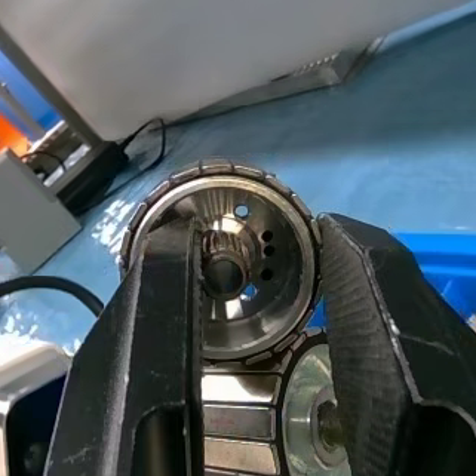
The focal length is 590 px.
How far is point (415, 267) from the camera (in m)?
0.078
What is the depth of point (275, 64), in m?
0.796
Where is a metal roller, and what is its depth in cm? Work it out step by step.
Pixel: (260, 232)
Endpoints: (161, 182), (301, 330)
Span in the image = √((301 - 161)² + (330 - 182)²) = 204 px
Actual span ≈ 3.6 cm
Depth = focal length × actual span / span in the image = 590 × 3.6 / 204 = 10.4 cm
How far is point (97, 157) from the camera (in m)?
1.014
